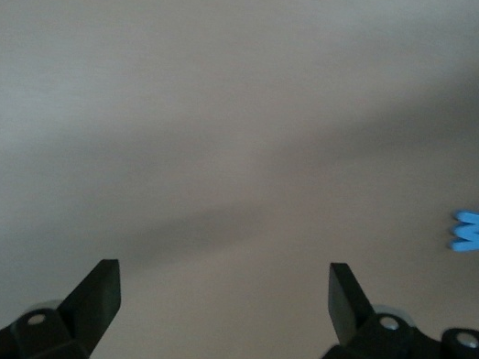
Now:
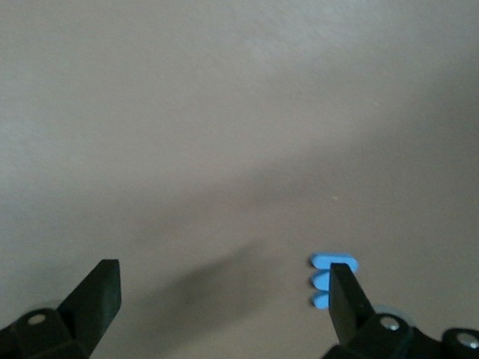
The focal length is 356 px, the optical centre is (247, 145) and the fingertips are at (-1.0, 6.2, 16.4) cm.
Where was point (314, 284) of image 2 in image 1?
[454, 233]
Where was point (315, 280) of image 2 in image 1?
[457, 230]
